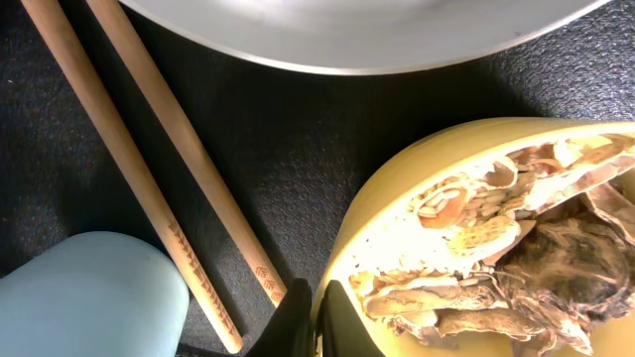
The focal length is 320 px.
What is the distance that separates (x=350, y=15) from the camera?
88 mm

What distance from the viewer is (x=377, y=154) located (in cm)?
10.9

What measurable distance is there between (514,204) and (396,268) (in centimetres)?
3.9

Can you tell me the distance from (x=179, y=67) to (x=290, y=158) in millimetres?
45

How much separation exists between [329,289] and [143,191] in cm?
7.5

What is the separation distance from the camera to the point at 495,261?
0.329 feet

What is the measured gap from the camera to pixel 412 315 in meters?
0.108

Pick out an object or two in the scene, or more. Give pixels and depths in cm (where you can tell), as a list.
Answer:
- yellow bowl (398, 198)
- light-blue cup (89, 297): 9.7 cm

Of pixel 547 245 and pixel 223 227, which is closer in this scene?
pixel 547 245

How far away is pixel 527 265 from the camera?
0.096m

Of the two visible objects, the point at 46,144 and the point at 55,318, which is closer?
the point at 55,318

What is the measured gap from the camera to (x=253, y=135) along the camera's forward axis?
107mm

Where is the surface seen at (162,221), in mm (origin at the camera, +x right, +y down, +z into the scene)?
(-56, 16, 118)

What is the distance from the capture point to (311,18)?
0.088 metres

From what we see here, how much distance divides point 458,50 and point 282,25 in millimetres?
46

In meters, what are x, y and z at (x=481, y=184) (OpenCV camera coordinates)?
(0.046, 0.002, 0.089)

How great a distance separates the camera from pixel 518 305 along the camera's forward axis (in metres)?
0.099
